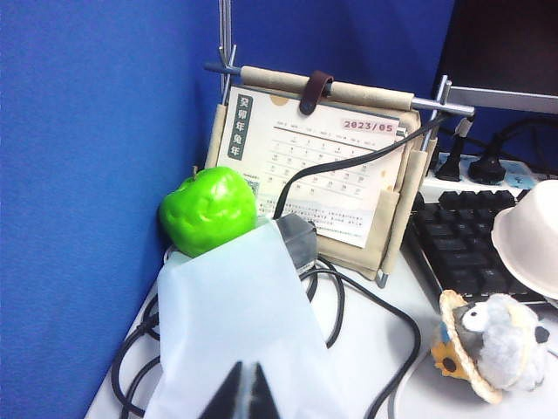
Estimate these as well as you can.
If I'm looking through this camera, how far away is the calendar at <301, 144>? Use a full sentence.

The distance from the camera to the calendar at <301, 144> comes out to 14.1 in.

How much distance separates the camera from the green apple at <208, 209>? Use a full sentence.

The green apple at <208, 209> has a depth from the camera of 12.2 in.

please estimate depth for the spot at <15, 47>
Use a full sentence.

The picture puts the spot at <15, 47> at a depth of 6.4 in.

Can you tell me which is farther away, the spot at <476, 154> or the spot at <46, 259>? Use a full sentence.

For the spot at <476, 154> versus the spot at <46, 259>, the deeper object is the spot at <476, 154>.

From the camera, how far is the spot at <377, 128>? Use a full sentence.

The depth of the spot at <377, 128> is 13.0 in.

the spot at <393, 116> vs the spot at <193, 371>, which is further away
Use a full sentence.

Given the spot at <393, 116> and the spot at <193, 371>, the farther one from the lens is the spot at <393, 116>.

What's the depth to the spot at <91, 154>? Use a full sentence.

The range from the camera to the spot at <91, 154> is 9.0 in.

